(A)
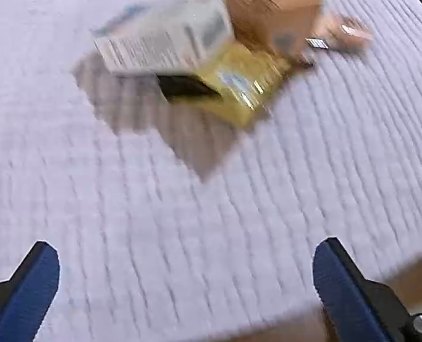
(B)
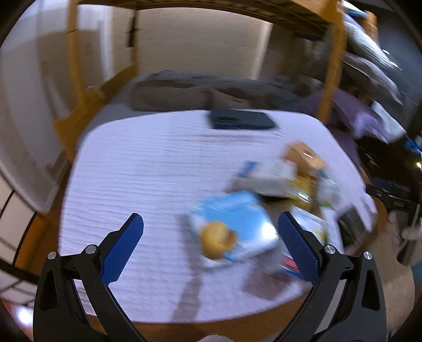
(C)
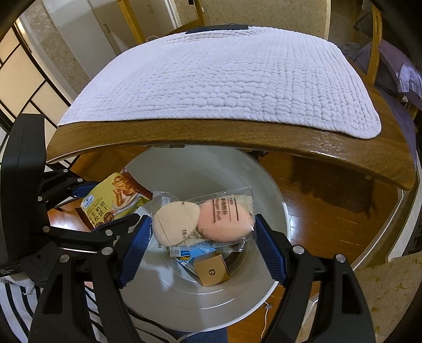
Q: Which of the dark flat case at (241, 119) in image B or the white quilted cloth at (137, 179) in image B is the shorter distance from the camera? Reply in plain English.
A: That would be the white quilted cloth.
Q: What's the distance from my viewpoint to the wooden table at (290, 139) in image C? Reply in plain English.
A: 4.9 in.
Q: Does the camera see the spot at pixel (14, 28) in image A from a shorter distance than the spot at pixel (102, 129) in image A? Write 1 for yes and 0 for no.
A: 0
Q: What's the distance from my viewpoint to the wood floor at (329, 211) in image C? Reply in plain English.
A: I'd estimate 30.6 in.
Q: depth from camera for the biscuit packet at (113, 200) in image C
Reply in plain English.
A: 6.1 in.
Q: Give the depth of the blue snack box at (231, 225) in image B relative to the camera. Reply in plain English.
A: Roughly 6.6 in.
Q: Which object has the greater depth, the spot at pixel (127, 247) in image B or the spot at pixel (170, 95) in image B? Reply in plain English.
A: The spot at pixel (170, 95) in image B is the more distant one.
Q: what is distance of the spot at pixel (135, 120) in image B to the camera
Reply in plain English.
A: Estimated at 12.5 in.
